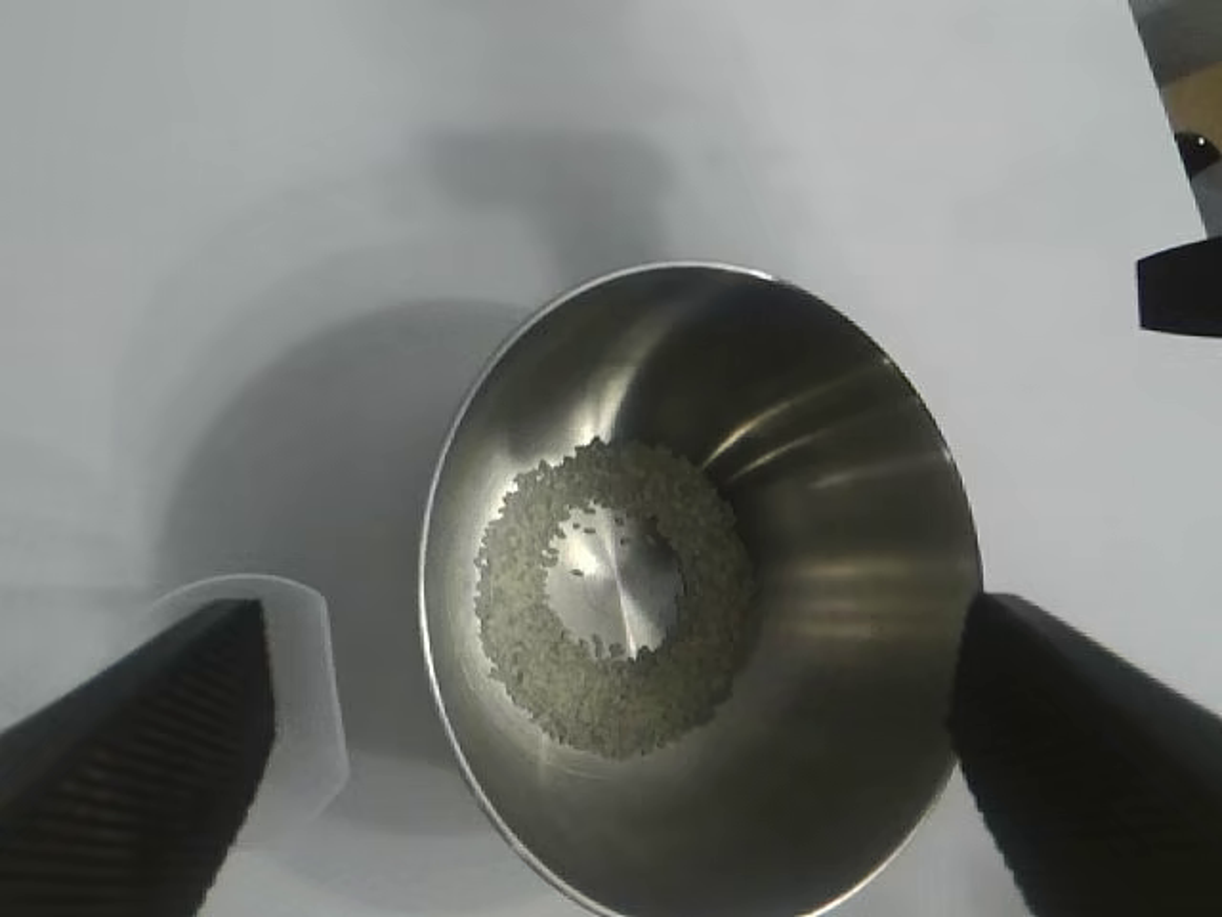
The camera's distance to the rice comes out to 39 centimetres.
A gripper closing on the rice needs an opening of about 12 centimetres.
